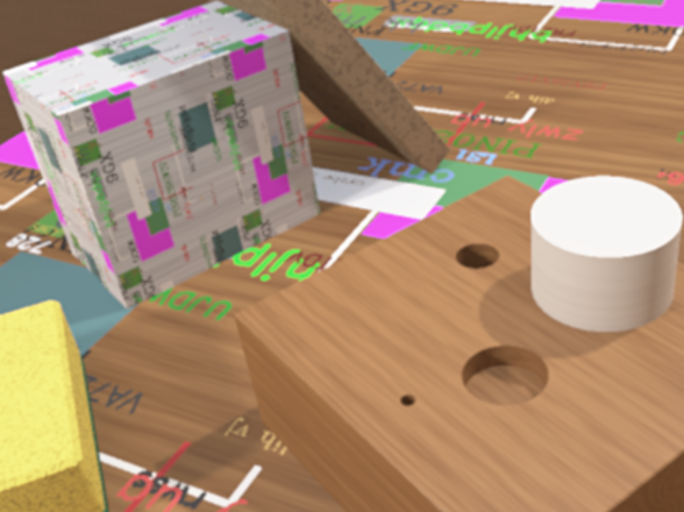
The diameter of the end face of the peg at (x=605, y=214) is 46 millimetres.
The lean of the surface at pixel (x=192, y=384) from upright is 90 degrees.
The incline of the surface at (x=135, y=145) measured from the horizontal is 90 degrees.
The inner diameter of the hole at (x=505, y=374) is 26 millimetres.
